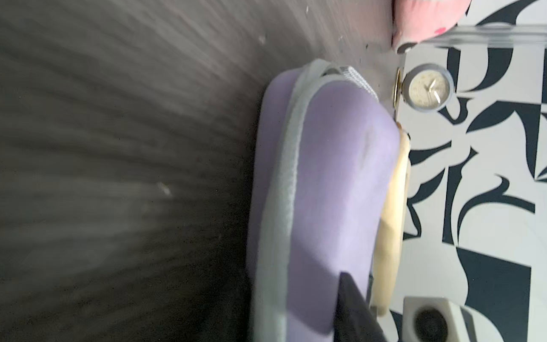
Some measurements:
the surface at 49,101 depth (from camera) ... 1.7 in
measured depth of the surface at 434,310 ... 7.3 in
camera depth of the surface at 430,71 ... 19.9 in
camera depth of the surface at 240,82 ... 3.3 in
